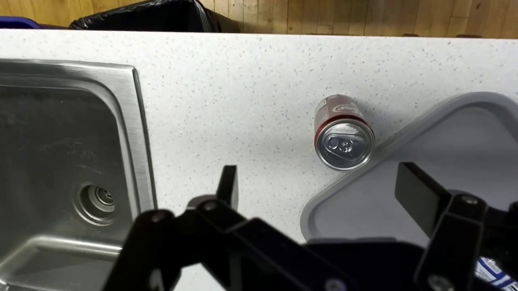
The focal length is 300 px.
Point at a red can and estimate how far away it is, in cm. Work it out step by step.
Pixel: (344, 134)
Edges: (315, 148), (364, 119)
Size in pixels = sqrt((364 - 315)^2 + (148 - 119)^2) = 57 px
Real size: about 5.1 cm
Depth = focal length * real size / size in pixels = 300 * 5.1 / 57 = 26.8 cm
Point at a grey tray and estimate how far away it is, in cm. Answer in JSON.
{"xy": [459, 142], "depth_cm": 35.3}
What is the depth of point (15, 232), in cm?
59.3
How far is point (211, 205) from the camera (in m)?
0.115
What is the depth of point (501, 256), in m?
0.114
